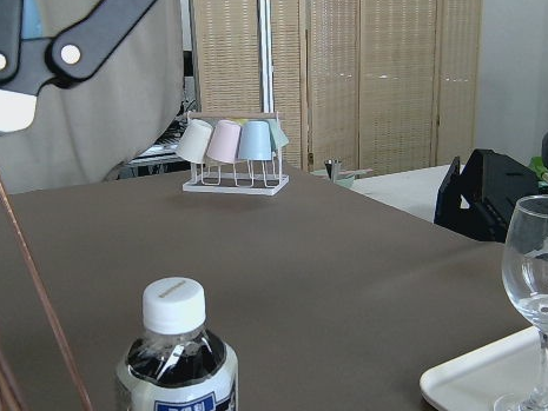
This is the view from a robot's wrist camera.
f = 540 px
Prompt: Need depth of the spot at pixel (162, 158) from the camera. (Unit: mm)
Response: Approximately 2037 mm.

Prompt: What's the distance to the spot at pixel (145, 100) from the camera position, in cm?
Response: The camera is 196.1 cm from the spot at pixel (145, 100).

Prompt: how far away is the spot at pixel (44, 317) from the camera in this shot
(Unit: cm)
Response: About 70.3 cm from the camera.

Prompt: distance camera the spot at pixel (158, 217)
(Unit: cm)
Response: It's roughly 108.9 cm from the lens.

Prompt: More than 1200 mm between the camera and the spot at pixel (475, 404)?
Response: No.

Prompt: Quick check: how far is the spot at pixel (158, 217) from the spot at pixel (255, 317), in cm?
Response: Roughly 47.1 cm.

